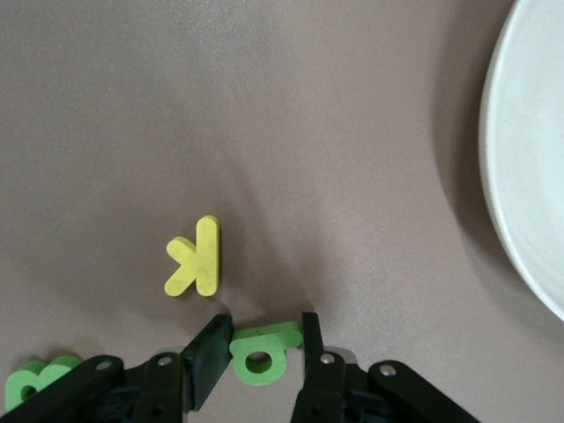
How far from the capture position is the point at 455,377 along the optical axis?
16.6 cm

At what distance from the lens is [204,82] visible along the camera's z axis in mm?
139

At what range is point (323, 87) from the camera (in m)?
0.143

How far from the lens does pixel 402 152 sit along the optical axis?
149 mm

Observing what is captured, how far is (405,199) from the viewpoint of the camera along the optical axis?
0.498 feet

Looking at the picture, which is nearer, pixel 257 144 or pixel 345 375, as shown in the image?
pixel 345 375

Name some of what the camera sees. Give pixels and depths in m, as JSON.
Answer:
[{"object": "chunky green foam letter", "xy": [261, 351], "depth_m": 0.155}]

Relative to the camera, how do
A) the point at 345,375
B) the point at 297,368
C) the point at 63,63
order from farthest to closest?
1. the point at 297,368
2. the point at 63,63
3. the point at 345,375

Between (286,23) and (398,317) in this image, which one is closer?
(286,23)

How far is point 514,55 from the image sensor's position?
13.0 centimetres

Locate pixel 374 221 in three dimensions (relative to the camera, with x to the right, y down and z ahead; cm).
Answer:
(4.0, 0.3, 15.2)

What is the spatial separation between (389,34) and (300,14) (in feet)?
0.126

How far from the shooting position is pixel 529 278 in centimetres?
13.0

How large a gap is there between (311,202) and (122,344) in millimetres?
106

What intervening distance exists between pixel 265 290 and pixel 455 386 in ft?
0.350

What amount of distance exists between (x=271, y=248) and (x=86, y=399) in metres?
0.084

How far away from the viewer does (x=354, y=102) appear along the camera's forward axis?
0.474ft

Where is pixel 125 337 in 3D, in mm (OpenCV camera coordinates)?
(-71, 55, 152)
